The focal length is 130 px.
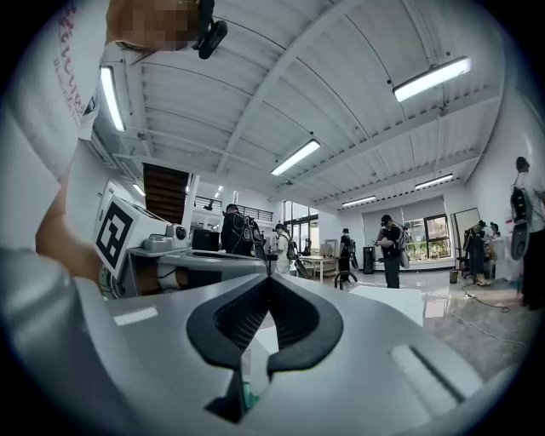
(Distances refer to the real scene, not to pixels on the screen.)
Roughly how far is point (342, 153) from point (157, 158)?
3939 mm

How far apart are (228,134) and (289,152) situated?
3.913 feet

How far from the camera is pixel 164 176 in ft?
9.473

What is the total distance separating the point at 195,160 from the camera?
2.661 metres

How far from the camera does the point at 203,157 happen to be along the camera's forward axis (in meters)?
2.627

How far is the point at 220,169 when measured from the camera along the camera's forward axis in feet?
9.209

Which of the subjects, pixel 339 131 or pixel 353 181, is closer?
pixel 339 131

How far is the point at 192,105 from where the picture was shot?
135.7cm

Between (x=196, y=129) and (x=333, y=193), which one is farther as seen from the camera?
(x=333, y=193)

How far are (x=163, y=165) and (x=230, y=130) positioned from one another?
197.6cm

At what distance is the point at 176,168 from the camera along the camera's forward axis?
2.578 m

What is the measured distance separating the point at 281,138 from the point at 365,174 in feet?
7.962

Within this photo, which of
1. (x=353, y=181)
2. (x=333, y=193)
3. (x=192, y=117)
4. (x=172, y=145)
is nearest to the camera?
(x=192, y=117)

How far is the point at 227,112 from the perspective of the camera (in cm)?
157.2

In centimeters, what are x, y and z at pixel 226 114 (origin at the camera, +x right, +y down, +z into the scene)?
(-69.3, -153.0, 159.6)

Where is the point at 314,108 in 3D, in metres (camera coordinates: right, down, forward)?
(0.598, -1.503, 1.453)

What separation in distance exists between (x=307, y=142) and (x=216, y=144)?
5.622ft

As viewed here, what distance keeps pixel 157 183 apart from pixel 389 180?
6.461 meters

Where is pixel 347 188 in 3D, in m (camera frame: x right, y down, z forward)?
(2.374, -0.856, 3.705)

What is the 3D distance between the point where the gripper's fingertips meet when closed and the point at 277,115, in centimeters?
216.2

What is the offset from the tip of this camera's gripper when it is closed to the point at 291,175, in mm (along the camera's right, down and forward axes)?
(525, -1102, 3184)

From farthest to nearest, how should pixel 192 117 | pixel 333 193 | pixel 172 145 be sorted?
pixel 333 193
pixel 172 145
pixel 192 117

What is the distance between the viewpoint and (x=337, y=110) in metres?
1.407

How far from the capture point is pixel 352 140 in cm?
188.6

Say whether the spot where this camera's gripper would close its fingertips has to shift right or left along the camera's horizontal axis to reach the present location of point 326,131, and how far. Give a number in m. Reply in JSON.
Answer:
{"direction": "right", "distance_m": 0.911}
